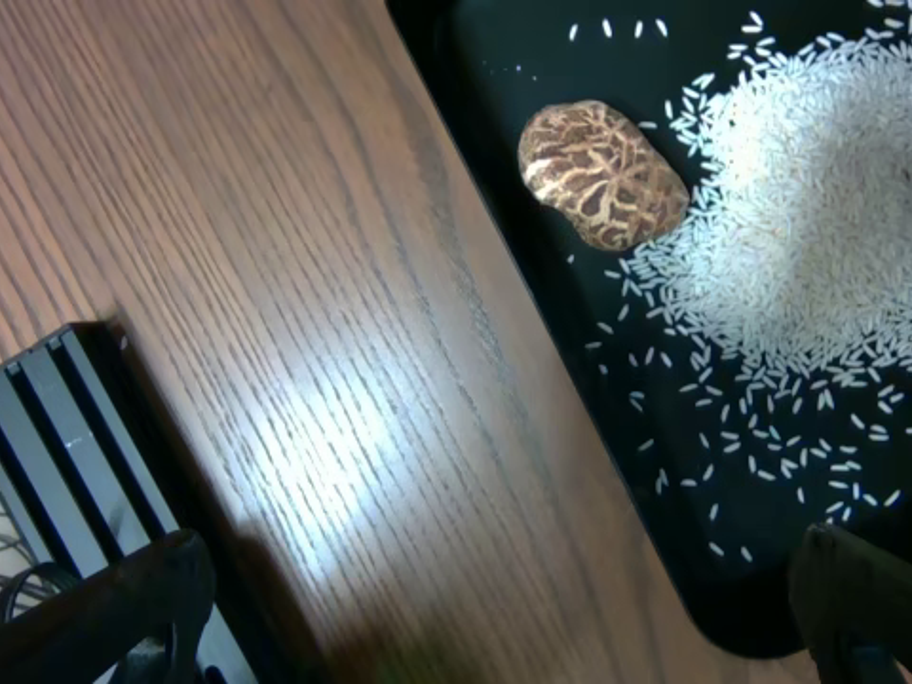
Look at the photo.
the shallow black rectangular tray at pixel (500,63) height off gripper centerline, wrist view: up by 0.064 m
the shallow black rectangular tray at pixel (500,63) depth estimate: 0.237 m
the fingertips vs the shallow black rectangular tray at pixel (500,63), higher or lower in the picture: lower
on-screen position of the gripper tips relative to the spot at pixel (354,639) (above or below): above
